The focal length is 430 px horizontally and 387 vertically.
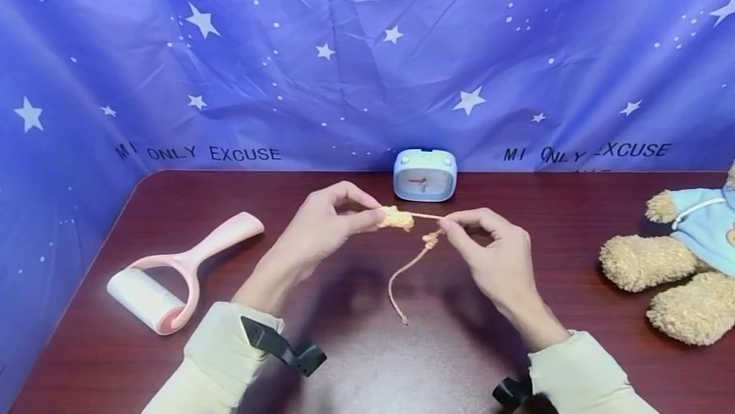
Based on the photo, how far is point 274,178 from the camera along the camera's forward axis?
763mm

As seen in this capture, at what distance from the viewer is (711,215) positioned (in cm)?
50.6

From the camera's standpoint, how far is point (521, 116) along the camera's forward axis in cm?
61.5

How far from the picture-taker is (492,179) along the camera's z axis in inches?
27.84

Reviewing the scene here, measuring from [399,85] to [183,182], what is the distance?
42.3 cm

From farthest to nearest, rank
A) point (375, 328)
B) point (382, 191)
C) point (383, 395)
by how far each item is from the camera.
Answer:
point (382, 191)
point (375, 328)
point (383, 395)

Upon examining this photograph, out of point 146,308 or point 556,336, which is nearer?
point 556,336

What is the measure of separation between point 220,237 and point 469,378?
0.37 metres

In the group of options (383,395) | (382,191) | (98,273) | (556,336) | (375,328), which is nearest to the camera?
(556,336)

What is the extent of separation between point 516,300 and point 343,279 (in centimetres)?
24.4

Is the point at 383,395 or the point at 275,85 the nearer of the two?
the point at 383,395

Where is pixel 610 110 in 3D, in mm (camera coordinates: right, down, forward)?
(344, -151, 599)

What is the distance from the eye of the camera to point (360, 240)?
610 millimetres

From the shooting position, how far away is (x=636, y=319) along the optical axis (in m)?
0.50

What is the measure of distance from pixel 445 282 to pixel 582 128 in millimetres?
329

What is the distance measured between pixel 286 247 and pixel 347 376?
203 millimetres

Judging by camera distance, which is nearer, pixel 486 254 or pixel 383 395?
pixel 486 254

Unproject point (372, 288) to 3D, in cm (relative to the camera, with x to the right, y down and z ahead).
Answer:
(0.7, 11.8, 55.4)

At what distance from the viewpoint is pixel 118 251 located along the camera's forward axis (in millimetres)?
617

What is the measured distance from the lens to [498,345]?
50.5cm

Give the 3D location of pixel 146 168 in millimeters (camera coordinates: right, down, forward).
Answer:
(-365, -70, 738)

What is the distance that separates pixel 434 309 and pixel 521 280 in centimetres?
16.7

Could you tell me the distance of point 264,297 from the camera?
0.38 meters
